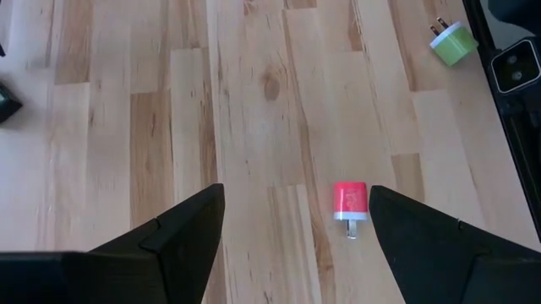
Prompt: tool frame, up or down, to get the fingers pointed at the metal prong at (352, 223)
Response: Down.

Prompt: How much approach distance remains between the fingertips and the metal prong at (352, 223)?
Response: 0.118 metres.

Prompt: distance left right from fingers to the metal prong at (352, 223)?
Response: 0.063 metres right.

